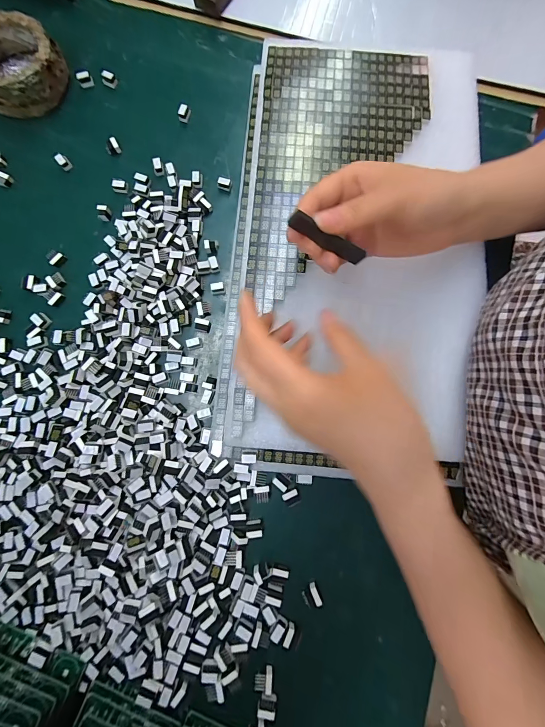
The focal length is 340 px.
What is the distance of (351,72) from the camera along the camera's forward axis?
28.2 centimetres

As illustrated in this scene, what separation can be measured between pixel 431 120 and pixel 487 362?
233 millimetres

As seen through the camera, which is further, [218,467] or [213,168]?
[213,168]

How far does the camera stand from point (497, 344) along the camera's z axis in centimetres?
20.9

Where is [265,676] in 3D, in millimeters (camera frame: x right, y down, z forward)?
(-5, 222, 285)

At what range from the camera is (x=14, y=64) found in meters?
0.30

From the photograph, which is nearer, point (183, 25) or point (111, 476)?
point (111, 476)

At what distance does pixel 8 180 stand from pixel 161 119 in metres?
0.16

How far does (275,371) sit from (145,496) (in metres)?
0.16

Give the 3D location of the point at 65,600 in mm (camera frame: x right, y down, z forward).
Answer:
(-153, 170, 280)

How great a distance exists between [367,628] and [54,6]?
2.154 feet

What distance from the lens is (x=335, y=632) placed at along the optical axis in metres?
0.28

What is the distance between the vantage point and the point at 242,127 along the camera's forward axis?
1.029 ft

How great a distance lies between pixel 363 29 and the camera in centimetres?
31.1

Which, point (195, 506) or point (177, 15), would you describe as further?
point (177, 15)

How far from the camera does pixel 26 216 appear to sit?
0.30 meters

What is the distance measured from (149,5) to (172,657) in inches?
23.74

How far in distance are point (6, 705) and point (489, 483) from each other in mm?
326

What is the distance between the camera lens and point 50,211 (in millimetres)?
304

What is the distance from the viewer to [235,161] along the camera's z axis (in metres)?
0.31

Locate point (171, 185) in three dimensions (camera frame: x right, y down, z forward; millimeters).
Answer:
(-97, -175, 301)
